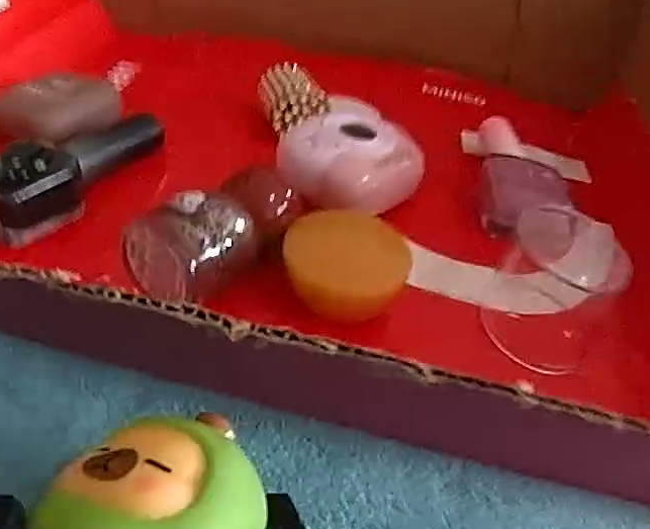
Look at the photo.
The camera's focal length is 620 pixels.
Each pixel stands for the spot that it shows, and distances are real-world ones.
the spot at pixel x=102, y=273 / the spot at pixel x=391, y=212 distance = 105 mm
the spot at pixel x=445, y=277 / the spot at pixel x=164, y=258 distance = 92 mm
the spot at pixel x=372, y=495 / the spot at pixel x=450, y=328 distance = 62 mm
the spot at pixel x=372, y=495 depth estimate = 139 mm
